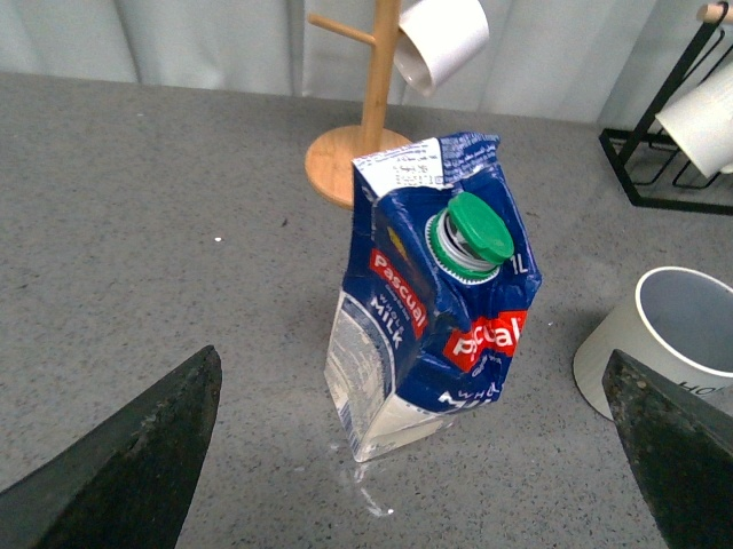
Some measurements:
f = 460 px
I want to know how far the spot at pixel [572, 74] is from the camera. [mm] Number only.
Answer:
547
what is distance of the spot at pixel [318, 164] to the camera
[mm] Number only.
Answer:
463
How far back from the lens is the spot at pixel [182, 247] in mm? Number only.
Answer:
391
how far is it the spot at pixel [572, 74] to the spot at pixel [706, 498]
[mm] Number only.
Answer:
585
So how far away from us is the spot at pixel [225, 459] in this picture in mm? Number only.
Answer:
288
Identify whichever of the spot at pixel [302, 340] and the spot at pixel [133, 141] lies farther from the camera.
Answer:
spot at pixel [133, 141]
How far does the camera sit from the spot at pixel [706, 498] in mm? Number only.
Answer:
74
